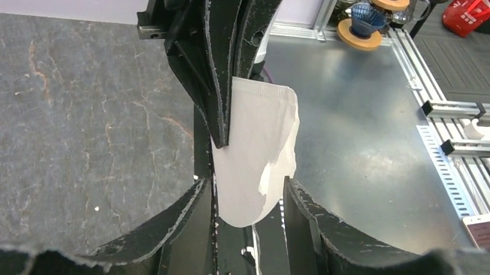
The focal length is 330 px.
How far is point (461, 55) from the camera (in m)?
2.452
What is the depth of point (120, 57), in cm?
69.4
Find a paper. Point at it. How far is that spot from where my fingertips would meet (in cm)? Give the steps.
Where the fingertips would meet: pixel (246, 184), depth ~ 14.9 cm
Paper: pixel (255, 162), depth ~ 19.3 cm
Ahead = object depth - fingertip depth = 19.3 - 14.9 = 4.4 cm
Right of the fingertips ~ 0.5 cm
Down from the fingertips ~ -0.8 cm
Total distance = sqrt(ahead**2 + right**2 + down**2) = sqrt(4.4**2 + 0.5**2 + (-0.8)**2) = 4.5 cm
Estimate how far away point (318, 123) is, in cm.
68.6
